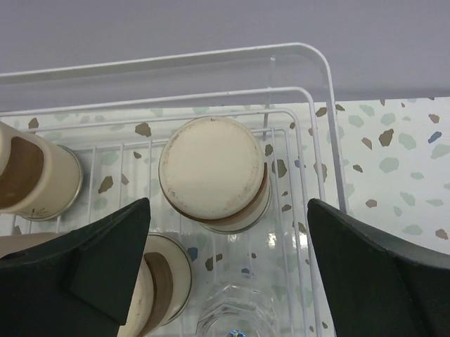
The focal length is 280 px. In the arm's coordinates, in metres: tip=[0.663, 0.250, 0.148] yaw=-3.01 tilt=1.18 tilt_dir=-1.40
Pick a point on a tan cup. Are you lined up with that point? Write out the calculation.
Tan cup: pixel (212, 176)
Going straight down, the gripper lands at: (229, 208)
Error right in the image ≈ -0.010 m
Error up in the image ≈ 0.018 m
Image right, in the arm's axes = (cos(yaw), sin(yaw)) = (cos(-3.01), sin(-3.01)) = (-0.991, -0.131)
Image up, in the arm's axes = (-sin(yaw), cos(yaw)) = (0.131, -0.991)
Move = error right × image right + error up × image up = -0.010 × (-0.991, -0.131) + 0.018 × (0.131, -0.991) = (0.012, -0.017) m
New position = tip + move = (0.663, 0.250) + (0.012, -0.017) = (0.675, 0.233) m
Distance to move = √(0.012² + (-0.017)²) = 0.021 m
Lined up (within 0.02 m)? 0.021 ≥ 0.02, so no
